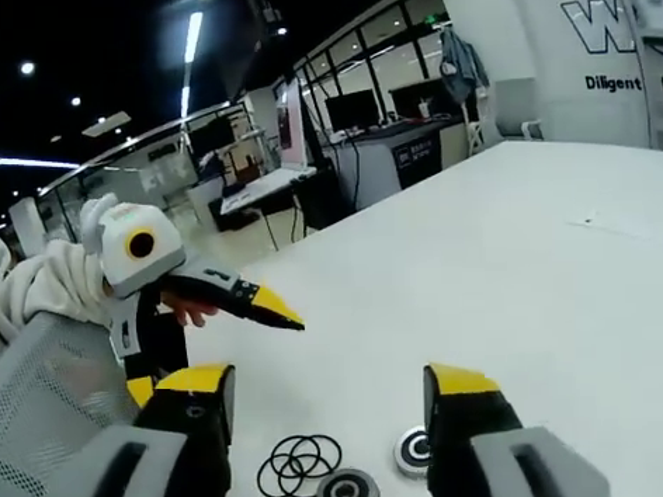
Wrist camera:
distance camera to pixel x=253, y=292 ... 0.24 metres
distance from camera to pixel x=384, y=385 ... 0.26 metres
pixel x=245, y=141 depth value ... 4.05 metres
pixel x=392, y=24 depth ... 3.02 metres
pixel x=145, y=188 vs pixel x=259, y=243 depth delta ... 1.17 metres
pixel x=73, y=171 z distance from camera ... 3.63 metres
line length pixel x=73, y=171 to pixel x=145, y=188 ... 1.58 metres
